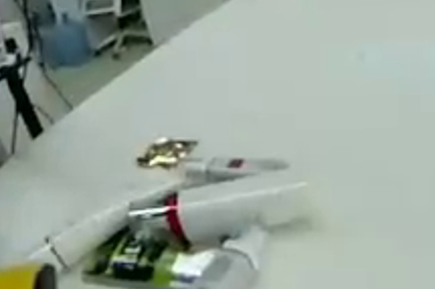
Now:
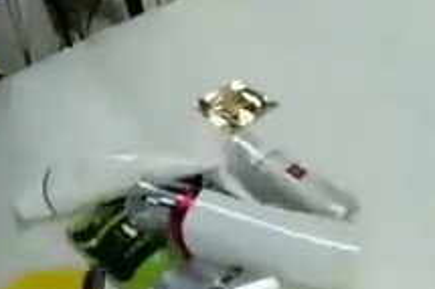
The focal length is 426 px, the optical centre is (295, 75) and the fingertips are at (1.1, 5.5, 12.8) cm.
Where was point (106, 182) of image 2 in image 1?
[100, 226]
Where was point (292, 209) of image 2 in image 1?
[249, 177]
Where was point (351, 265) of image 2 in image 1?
[305, 197]
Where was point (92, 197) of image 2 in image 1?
[92, 242]
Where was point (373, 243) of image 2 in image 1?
[311, 187]
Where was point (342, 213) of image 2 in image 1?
[282, 171]
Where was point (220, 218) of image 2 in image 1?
[203, 199]
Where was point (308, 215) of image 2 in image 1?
[261, 176]
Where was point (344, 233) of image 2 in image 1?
[291, 178]
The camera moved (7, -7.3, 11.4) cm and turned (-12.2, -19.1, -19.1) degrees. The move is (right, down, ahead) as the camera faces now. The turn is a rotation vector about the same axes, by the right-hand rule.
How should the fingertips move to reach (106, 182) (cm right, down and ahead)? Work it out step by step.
Same point in image 1: (100, 226)
Lens distortion: too large to triangulate
Estimated depth ≈ 30.7 cm
Right of the camera ≈ -15.1 cm
Down from the camera ≈ 8.6 cm
From the fingertips = (right, down, depth) − fingertips = (-15.1, 8.6, 30.7) − (1.1, 5.5, 12.8) = (-16.2, 3.1, 17.9) cm
Would the fingertips close on that exact spot? no
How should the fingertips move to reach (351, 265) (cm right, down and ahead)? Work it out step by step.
Same point in image 1: (305, 197)
Lens distortion: too large to triangulate
Estimated depth ≈ 23.9 cm
Right of the camera ≈ 3.4 cm
Down from the camera ≈ 11.6 cm
From the fingertips = (right, down, depth) − fingertips = (3.4, 11.6, 23.9) − (1.1, 5.5, 12.8) = (2.3, 6.1, 11.1) cm
Would the fingertips close on that exact spot? no
